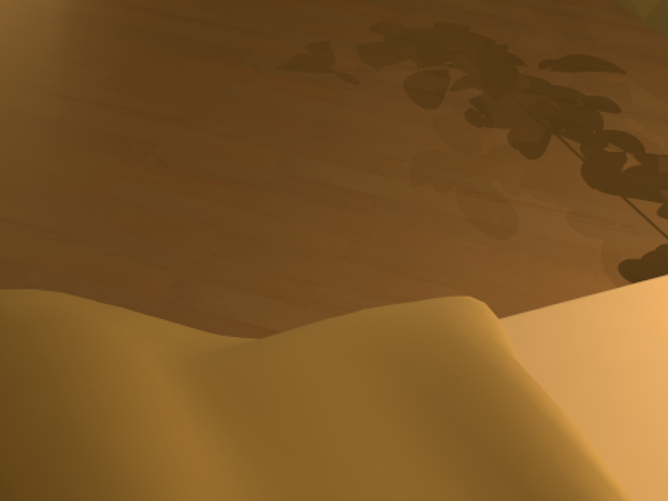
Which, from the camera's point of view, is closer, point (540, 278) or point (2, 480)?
point (2, 480)

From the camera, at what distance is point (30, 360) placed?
105cm

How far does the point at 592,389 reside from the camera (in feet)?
3.91

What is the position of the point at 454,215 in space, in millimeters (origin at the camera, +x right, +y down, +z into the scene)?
(194, -57, 2125)

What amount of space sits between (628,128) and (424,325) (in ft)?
4.38

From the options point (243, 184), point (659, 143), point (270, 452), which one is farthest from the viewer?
point (659, 143)

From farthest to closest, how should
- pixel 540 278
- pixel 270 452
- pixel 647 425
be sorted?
pixel 540 278
pixel 647 425
pixel 270 452

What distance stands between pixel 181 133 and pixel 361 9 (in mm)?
640

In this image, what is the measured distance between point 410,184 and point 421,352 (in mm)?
1077

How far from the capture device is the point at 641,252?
6.76 feet

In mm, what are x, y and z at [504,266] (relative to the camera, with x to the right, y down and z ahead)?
(261, 24, 2014)

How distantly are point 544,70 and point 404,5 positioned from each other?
15.2 inches

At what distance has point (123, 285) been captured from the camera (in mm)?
1935

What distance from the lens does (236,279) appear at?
196 cm

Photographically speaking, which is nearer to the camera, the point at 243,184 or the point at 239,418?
the point at 239,418

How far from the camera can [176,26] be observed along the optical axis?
2.65 meters

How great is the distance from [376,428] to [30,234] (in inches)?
42.4

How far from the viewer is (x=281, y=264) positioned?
199cm

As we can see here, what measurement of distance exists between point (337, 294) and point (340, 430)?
0.86 metres

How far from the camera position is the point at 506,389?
1.08 meters

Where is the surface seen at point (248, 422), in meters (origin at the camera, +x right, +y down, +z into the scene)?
(-0.07, 0.14, 1.09)

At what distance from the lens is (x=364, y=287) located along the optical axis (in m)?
1.96

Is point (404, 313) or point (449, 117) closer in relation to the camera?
point (404, 313)
